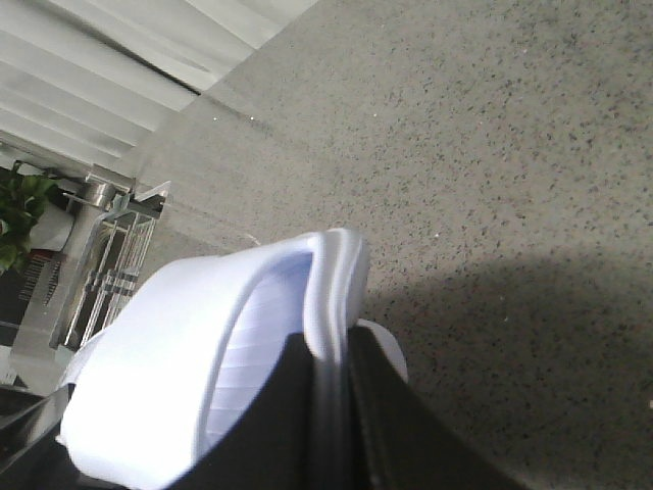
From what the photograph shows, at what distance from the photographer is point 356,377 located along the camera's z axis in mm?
89

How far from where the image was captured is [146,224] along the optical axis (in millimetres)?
1057

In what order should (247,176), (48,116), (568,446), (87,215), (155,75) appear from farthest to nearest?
(87,215) > (48,116) > (155,75) > (247,176) > (568,446)

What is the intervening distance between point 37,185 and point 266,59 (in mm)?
1161

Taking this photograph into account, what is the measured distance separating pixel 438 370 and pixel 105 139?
123.4cm

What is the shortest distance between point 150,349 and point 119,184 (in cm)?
102.0

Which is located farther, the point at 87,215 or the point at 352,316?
the point at 87,215

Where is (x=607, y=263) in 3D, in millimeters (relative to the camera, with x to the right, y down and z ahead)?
(126, 13, 230)

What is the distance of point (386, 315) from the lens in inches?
13.07

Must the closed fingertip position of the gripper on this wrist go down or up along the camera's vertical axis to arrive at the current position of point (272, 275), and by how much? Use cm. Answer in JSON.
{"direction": "up", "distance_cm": 1.9}

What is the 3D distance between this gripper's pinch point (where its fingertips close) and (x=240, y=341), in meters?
0.05

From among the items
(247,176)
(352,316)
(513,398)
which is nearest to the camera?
(352,316)

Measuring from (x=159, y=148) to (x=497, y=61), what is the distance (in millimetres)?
862

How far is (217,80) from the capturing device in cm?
88.3

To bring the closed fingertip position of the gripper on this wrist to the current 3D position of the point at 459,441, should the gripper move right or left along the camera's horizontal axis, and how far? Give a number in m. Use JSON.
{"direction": "right", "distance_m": 0.018}

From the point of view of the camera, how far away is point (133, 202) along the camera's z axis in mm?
1076

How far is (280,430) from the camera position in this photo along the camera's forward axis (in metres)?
0.07

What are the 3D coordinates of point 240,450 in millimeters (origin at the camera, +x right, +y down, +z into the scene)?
(-13, 30, 70)

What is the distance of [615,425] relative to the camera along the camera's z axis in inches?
8.02

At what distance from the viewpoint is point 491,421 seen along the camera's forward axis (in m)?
0.25

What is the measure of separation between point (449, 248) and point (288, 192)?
9.50 inches

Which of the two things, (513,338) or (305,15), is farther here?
(305,15)

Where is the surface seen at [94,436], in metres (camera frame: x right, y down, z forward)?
(-0.085, 0.073, 0.181)

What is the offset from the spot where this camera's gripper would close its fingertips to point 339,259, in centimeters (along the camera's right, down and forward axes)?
(0.1, -2.6, 0.3)

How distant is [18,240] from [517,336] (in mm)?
1652

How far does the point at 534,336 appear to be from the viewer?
0.802 ft

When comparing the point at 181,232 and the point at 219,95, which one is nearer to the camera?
the point at 181,232
